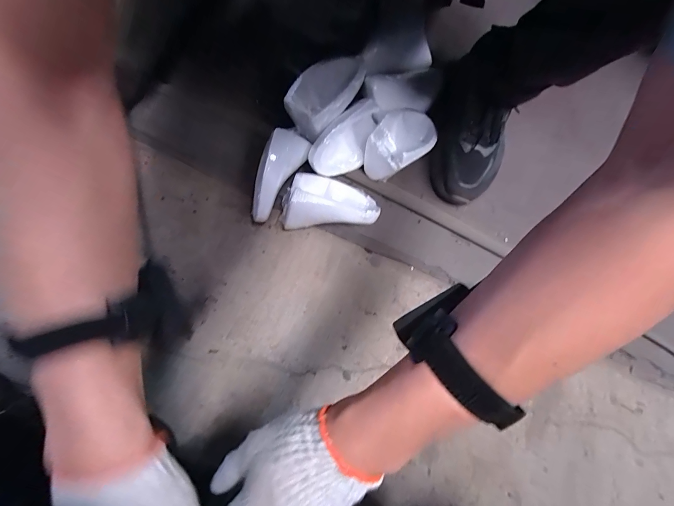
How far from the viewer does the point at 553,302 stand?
0.596 feet

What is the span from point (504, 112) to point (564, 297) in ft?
1.415

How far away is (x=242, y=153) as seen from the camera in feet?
1.958

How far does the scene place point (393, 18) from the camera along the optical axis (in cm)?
57.3

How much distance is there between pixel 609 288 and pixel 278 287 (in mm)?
444

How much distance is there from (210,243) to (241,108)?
25.5 centimetres

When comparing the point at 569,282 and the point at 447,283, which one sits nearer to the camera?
the point at 569,282

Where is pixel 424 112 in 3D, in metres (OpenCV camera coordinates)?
(0.157, -0.251, 0.597)

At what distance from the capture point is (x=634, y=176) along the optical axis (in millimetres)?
175

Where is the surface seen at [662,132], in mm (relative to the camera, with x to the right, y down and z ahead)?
(162, -60, 167)

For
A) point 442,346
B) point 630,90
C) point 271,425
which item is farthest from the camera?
point 630,90

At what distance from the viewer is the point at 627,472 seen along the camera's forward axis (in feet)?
1.636

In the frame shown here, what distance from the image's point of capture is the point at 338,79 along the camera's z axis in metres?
0.555

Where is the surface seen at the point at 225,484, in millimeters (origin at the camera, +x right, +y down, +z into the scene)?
(-90, 187, 271)

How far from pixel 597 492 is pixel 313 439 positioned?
1.695ft

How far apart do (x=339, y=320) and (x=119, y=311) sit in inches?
13.82

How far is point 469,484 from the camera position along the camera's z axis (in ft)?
1.617

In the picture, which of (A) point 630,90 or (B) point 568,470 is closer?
(B) point 568,470

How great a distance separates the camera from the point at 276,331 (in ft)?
1.737

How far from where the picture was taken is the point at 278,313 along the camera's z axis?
53.6 centimetres

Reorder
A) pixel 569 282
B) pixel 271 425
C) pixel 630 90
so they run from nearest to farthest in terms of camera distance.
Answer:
pixel 569 282
pixel 271 425
pixel 630 90

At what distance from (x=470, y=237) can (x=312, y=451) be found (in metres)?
0.450

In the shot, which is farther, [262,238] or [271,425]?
[262,238]
